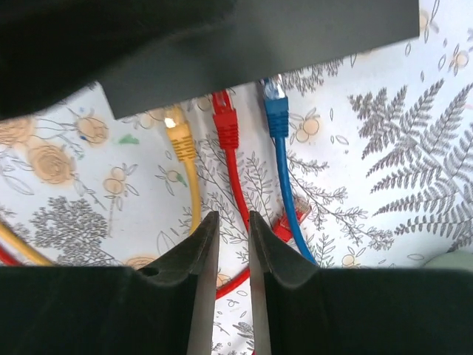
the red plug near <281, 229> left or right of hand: Right
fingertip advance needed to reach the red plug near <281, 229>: 2 cm
